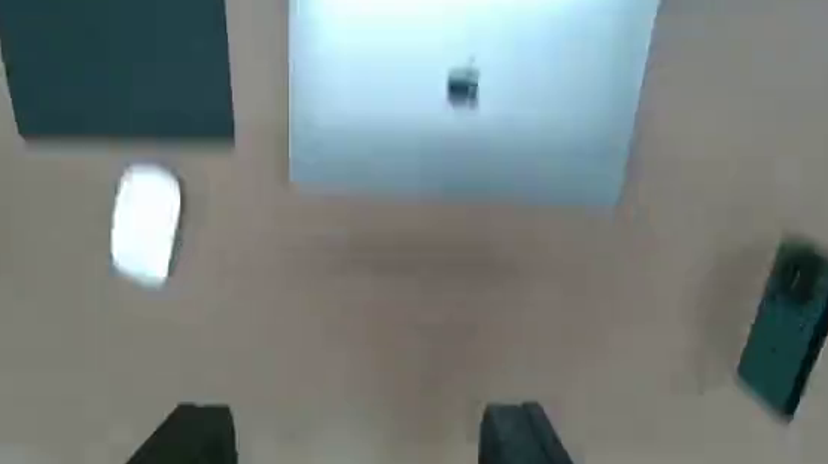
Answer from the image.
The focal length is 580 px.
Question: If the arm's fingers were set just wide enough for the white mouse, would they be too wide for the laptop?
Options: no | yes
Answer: no

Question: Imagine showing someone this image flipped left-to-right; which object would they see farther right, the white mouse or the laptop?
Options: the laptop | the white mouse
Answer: the white mouse

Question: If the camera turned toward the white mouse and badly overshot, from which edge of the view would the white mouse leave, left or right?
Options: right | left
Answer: right

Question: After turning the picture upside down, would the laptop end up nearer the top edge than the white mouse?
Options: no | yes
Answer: no

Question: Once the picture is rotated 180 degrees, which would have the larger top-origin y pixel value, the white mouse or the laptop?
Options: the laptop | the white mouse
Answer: the laptop

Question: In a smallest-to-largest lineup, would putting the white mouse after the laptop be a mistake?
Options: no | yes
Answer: yes

